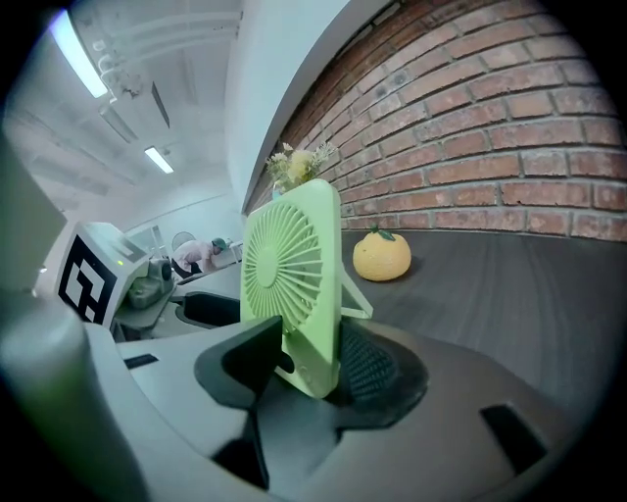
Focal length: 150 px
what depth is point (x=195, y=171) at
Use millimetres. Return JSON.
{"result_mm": 3367}

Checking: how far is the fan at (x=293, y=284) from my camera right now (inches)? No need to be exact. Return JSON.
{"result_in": 4}

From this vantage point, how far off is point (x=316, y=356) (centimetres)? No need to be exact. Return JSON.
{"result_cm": 9}

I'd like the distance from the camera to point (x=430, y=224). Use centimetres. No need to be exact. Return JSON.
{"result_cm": 36}

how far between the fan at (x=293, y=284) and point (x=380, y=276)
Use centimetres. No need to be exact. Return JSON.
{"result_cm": 17}

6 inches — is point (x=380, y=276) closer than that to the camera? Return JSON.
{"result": false}

